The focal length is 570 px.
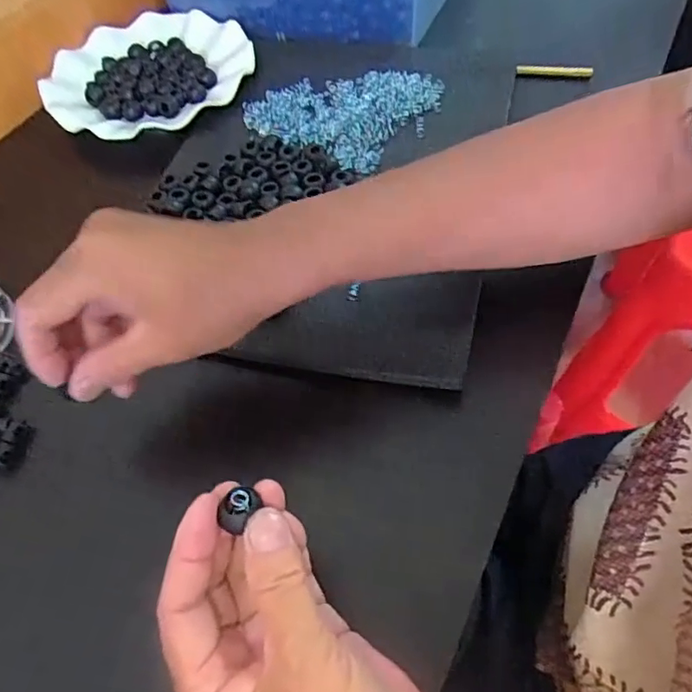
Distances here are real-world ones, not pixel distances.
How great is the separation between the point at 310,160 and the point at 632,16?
41.3 cm

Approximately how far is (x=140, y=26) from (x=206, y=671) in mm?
584

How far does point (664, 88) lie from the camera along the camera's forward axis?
280mm

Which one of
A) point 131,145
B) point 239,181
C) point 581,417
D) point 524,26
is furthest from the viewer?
point 581,417

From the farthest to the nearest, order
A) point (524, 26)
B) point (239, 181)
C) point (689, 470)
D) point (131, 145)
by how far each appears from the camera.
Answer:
point (524, 26)
point (131, 145)
point (239, 181)
point (689, 470)

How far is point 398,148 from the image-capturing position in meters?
0.437

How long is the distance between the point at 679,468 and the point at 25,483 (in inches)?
13.68

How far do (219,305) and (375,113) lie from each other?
27.3 cm

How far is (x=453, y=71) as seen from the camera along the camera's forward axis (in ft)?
1.587

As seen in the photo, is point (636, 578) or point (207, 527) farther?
point (636, 578)

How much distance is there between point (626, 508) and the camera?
0.915 ft

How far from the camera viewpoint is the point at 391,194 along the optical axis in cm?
28.1

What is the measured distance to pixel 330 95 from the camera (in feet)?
1.570

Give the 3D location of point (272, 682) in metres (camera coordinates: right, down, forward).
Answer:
(-0.025, 0.112, 0.189)

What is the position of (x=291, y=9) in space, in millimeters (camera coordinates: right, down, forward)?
(-50, -307, 525)

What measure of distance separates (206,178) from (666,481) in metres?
0.347

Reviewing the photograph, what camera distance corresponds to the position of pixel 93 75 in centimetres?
53.2

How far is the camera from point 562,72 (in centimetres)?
48.7

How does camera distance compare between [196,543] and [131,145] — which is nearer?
[196,543]

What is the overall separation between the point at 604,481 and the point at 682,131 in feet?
0.718

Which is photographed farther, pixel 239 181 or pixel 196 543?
pixel 239 181

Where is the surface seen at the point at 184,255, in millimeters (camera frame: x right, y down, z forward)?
(-72, -40, 255)

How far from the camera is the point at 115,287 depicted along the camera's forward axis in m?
0.248
